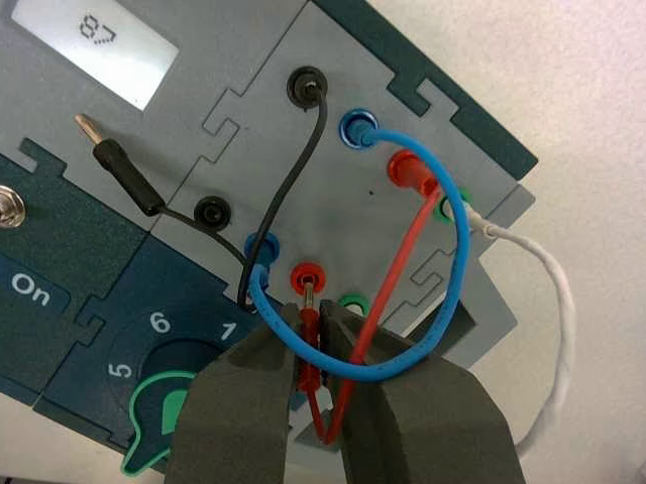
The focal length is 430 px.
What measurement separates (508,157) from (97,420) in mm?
210

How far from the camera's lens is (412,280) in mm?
178

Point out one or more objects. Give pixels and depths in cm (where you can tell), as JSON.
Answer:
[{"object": "green knob", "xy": [164, 417], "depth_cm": 16.9}, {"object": "white wire", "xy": [567, 321]}, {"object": "red wire", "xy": [394, 265]}, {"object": "blue wire", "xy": [433, 339]}]

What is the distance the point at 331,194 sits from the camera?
16.1 cm

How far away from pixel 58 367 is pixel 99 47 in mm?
136

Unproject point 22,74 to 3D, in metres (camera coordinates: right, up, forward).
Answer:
(-0.101, 0.057, 0.135)

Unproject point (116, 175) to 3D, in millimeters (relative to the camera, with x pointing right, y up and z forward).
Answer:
(-71, 23, 141)

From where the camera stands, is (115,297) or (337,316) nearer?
(337,316)

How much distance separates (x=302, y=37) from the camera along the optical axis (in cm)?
14.0

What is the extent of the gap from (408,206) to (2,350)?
0.596 ft

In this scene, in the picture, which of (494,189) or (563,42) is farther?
(563,42)

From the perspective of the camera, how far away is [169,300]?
0.564 feet

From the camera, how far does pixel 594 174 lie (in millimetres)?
263

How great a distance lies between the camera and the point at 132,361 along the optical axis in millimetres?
182

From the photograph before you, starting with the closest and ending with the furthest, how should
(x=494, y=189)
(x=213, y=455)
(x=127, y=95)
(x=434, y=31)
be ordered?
(x=213, y=455)
(x=127, y=95)
(x=494, y=189)
(x=434, y=31)

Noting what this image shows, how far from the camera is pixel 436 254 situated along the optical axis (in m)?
0.174

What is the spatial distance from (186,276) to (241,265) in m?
0.023

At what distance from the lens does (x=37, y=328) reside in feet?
0.562
